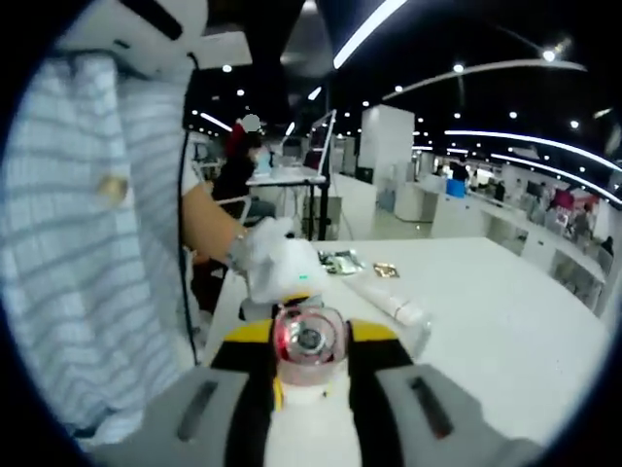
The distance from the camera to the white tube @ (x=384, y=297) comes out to 353 millimetres.
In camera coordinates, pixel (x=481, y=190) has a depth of 3584 millimetres.
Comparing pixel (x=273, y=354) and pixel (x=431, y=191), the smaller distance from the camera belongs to pixel (x=273, y=354).
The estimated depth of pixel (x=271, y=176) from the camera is 733 millimetres.
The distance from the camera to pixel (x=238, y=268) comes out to 240 millimetres.
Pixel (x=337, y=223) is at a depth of 2269 millimetres.
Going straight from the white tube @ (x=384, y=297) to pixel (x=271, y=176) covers 580 millimetres.
